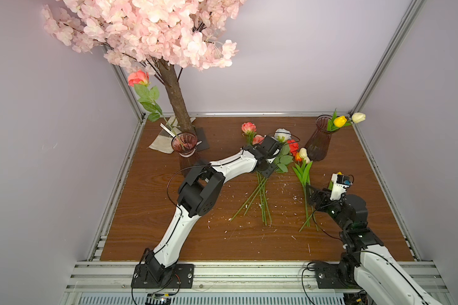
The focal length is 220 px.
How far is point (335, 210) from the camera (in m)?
0.73
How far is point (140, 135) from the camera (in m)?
1.17
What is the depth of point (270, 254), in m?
0.79
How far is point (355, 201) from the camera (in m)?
0.66
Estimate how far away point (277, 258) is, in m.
0.78
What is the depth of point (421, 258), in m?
0.82
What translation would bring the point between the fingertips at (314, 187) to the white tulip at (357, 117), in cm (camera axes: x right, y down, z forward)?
14.5, -26.2, -3.6
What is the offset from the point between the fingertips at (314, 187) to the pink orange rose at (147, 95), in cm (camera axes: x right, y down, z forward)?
-60.9, -33.6, -7.1
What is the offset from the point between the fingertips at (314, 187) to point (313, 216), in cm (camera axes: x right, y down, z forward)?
0.0, 11.7, 1.3
